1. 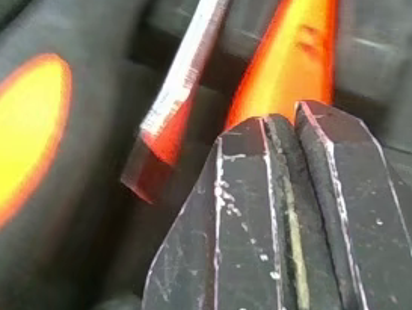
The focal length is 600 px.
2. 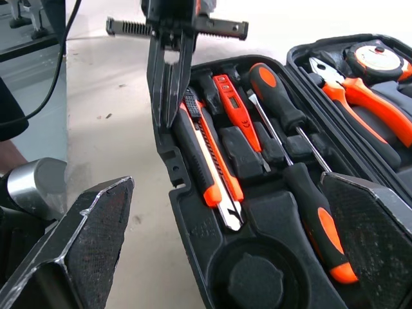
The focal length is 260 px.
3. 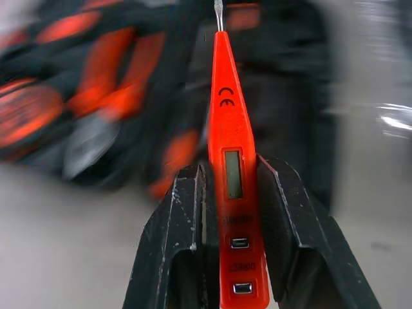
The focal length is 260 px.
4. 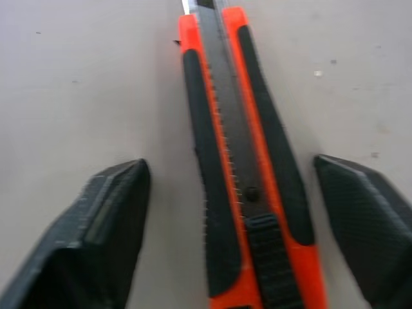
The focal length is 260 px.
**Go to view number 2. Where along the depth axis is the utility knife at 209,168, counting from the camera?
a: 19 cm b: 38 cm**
a: 19 cm

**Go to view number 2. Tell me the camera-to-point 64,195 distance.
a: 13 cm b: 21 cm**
b: 21 cm

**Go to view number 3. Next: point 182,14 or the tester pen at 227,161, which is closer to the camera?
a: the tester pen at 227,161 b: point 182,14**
a: the tester pen at 227,161

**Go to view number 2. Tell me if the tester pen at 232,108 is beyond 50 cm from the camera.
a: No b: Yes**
a: No

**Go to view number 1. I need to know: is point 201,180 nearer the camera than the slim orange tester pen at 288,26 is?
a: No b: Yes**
b: Yes

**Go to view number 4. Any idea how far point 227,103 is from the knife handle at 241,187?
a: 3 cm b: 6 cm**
a: 3 cm

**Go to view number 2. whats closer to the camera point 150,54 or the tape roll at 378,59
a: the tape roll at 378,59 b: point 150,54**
b: point 150,54

